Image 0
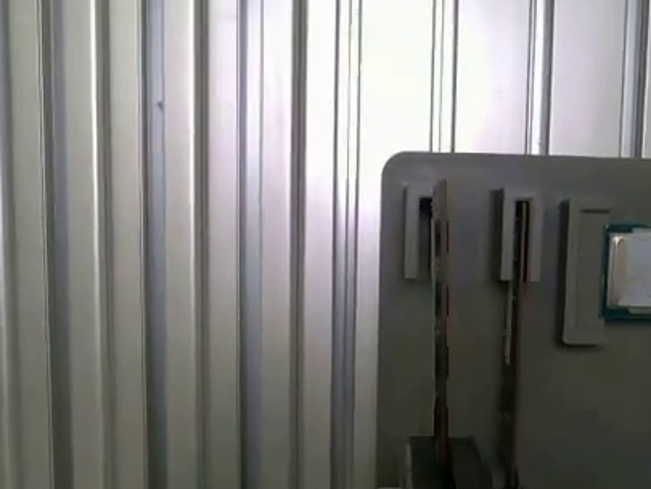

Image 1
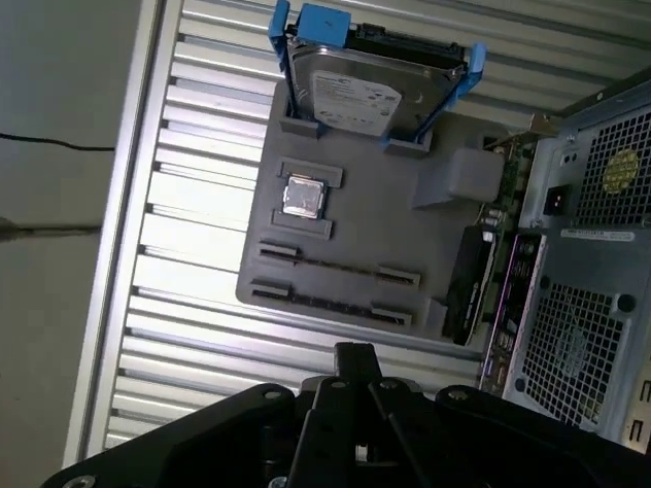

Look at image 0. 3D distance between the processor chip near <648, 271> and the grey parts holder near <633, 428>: 6.7 centimetres
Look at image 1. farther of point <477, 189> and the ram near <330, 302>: the ram near <330, 302>
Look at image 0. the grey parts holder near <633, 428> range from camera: 24.4 centimetres
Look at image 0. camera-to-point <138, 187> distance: 26.8 centimetres
